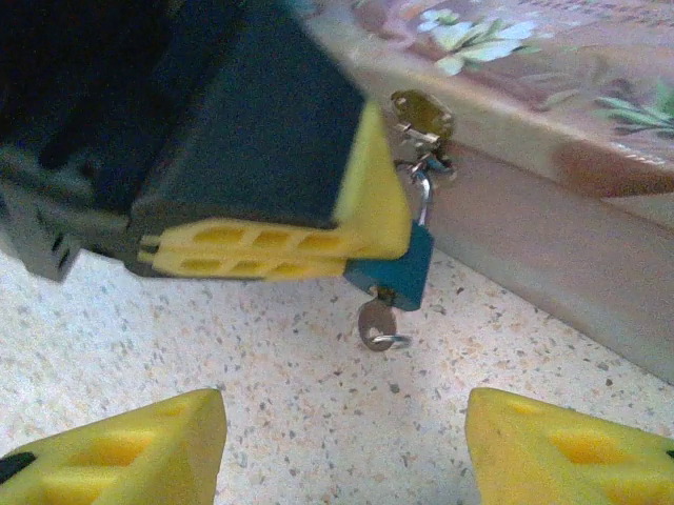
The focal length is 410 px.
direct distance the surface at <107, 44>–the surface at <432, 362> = 13.8 centimeters
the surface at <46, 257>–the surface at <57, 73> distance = 4.5 centimeters
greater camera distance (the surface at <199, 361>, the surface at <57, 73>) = The surface at <199, 361>
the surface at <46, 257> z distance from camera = 9.2 centimeters
